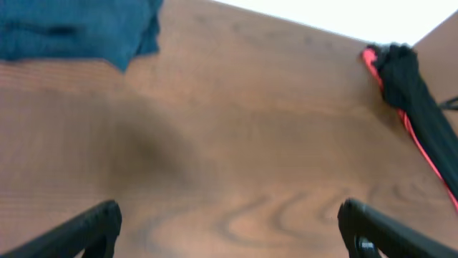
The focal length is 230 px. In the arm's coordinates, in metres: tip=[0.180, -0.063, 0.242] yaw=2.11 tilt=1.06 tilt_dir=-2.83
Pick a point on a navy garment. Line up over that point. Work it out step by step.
Navy garment: pixel (61, 29)
Going straight down, the gripper lands at: (154, 253)
Error right in the image ≈ -0.192 m
Error up in the image ≈ 0.286 m
Image right, in the arm's axes = (cos(yaw), sin(yaw)) = (cos(2.11), sin(2.11)) = (-0.513, 0.858)
Image up, in the arm's axes = (-sin(yaw), cos(yaw)) = (-0.858, -0.513)
Move = error right × image right + error up × image up = -0.192 × (-0.513, 0.858) + 0.286 × (-0.858, -0.513) = (-0.147, -0.311) m
Target = tip + move = (0.180, -0.063) + (-0.147, -0.311) = (0.033, -0.374) m
Distance to move = √((-0.147)² + (-0.311)²) = 0.344 m
Lined up to begin with (within 0.02 m)? 0.344 ≥ 0.02, so no
